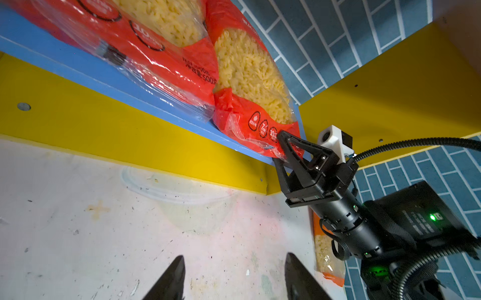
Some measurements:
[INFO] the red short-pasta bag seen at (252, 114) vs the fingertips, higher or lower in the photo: Higher
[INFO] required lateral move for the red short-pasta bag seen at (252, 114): Right
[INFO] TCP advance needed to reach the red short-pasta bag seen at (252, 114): 0.130 m
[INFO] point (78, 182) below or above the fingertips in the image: Above
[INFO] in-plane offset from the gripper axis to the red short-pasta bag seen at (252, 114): Right by 0.023 m; up by 0.050 m
